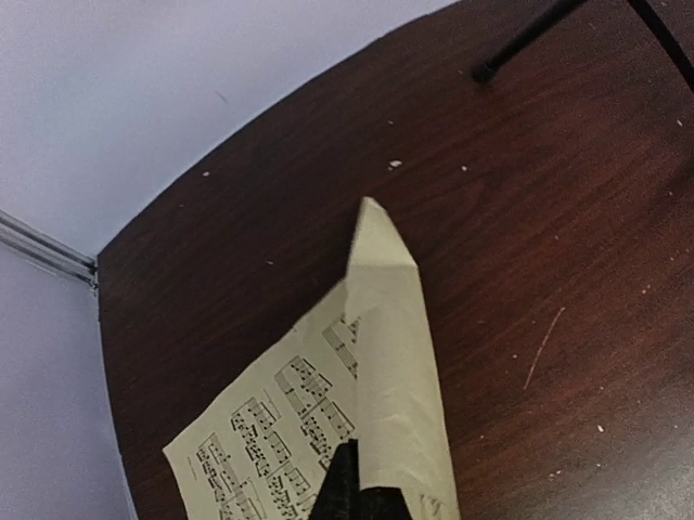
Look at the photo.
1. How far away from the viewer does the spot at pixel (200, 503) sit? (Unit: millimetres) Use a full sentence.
In this image, the depth of the spot at pixel (200, 503) is roughly 227 millimetres.
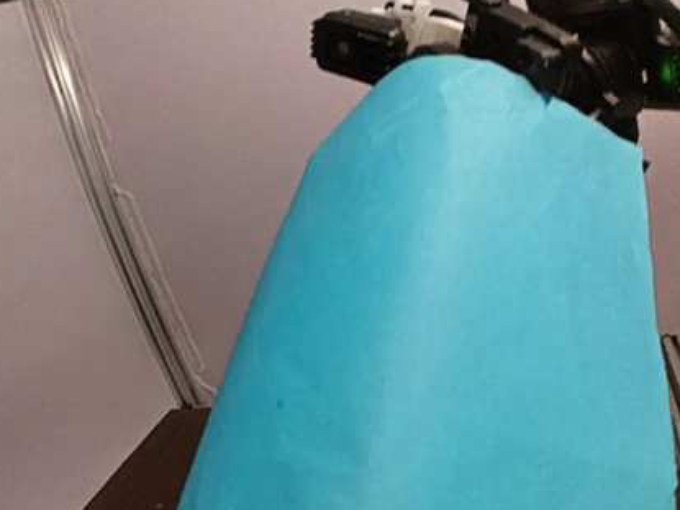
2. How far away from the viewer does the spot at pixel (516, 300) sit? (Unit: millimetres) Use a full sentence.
In this image, the depth of the spot at pixel (516, 300) is roughly 138 millimetres.
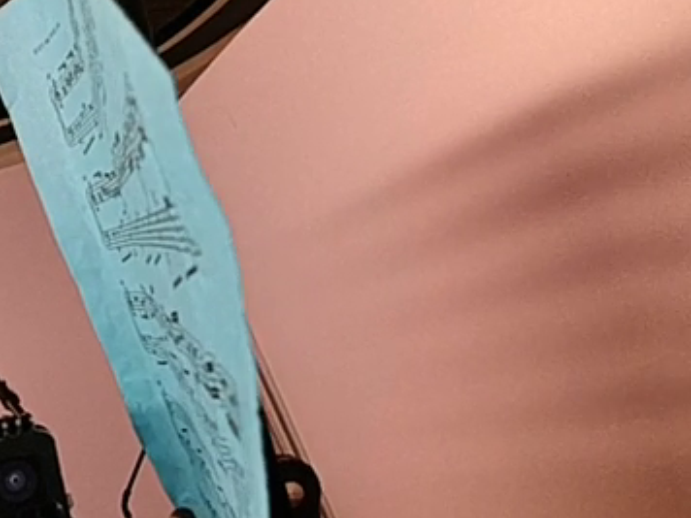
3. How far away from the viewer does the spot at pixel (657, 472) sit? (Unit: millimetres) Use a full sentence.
In this image, the depth of the spot at pixel (657, 472) is roughly 572 millimetres.
